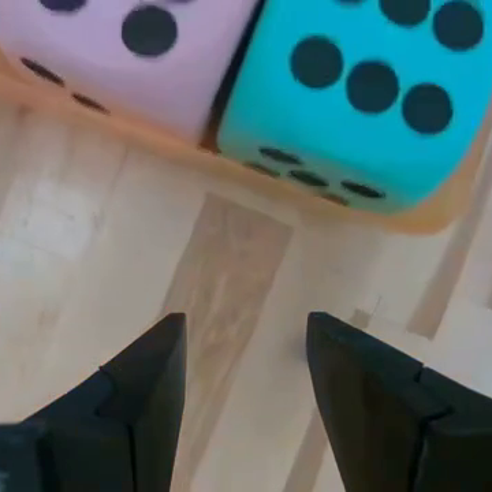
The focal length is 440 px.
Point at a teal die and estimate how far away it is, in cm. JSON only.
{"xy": [365, 94], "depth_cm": 13.8}
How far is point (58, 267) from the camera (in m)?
0.212
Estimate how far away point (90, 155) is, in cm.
21.2
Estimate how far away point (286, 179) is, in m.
0.184
